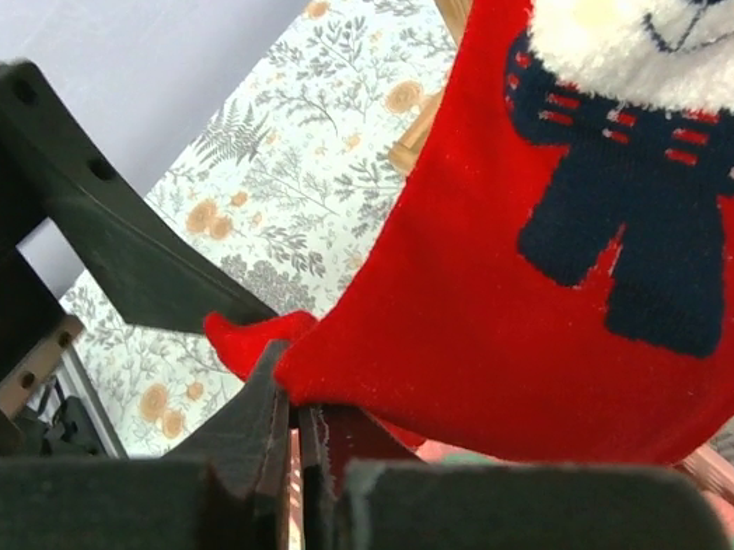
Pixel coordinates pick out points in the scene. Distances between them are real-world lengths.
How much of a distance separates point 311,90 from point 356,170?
5.82 inches

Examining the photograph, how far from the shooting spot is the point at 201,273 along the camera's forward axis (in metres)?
0.187

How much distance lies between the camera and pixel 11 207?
0.608ft

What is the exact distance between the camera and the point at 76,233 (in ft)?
0.642

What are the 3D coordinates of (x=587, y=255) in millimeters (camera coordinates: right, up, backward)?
(40, 4, -115)

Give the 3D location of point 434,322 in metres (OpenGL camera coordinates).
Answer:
(0.012, -0.009, -0.112)

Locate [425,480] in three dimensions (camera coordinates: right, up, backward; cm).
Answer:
(0.3, -1.1, -3.3)

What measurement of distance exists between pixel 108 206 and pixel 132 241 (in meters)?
0.013

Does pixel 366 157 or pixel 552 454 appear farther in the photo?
pixel 366 157

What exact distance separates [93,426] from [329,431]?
62.5 centimetres

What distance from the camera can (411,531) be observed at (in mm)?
31

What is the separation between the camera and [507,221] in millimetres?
116

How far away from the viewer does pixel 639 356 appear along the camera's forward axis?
0.387ft

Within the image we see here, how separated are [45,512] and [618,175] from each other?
0.345 feet

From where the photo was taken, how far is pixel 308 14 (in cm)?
76.2

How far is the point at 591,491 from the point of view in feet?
0.110

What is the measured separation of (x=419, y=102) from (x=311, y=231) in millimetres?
167

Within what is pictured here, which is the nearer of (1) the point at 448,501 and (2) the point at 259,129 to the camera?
(1) the point at 448,501

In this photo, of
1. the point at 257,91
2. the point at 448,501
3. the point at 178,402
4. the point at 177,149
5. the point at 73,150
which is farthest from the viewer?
the point at 177,149

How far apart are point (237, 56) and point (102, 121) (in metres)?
0.200

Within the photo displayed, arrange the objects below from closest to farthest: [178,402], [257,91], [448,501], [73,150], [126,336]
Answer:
[448,501] < [73,150] < [178,402] < [126,336] < [257,91]

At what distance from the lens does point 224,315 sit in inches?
7.58
